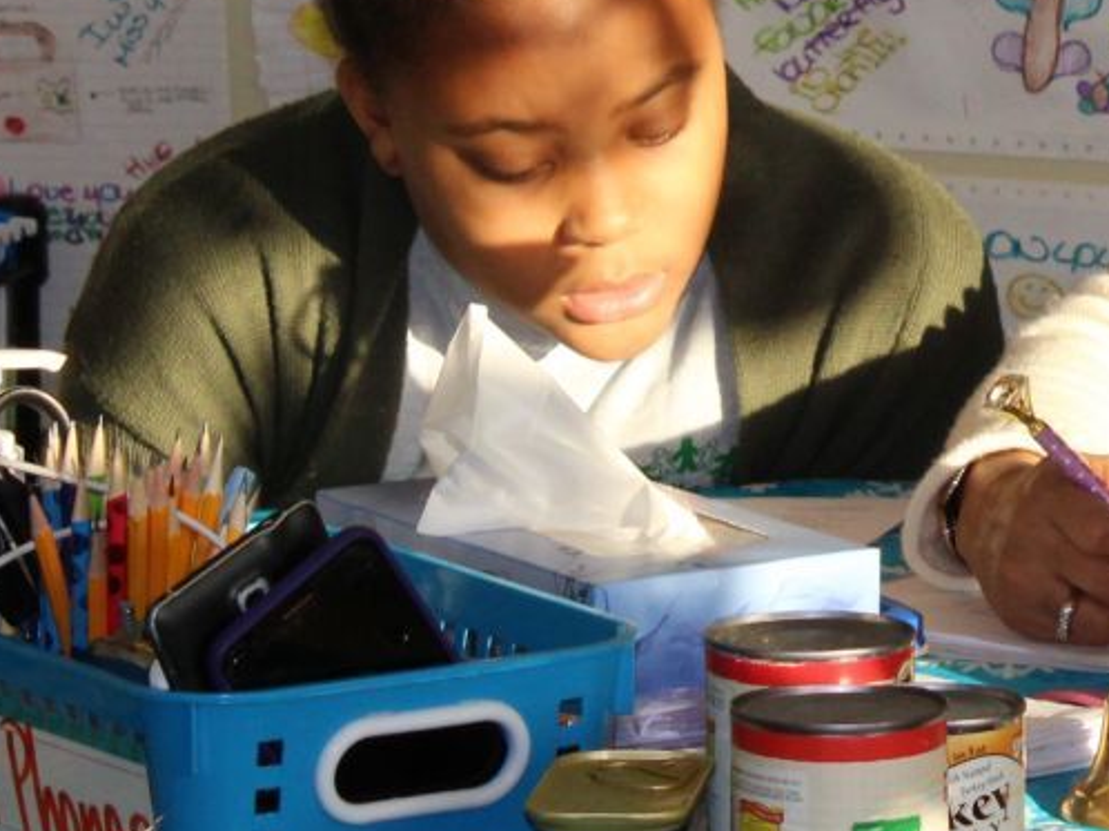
At what distance from the camera does the tissue box appear? Give it in cm. Spell it out.
One hundred seventy-seven centimetres

what length is the tissue box
Give it in cm. Spell it out.
Twenty-two centimetres

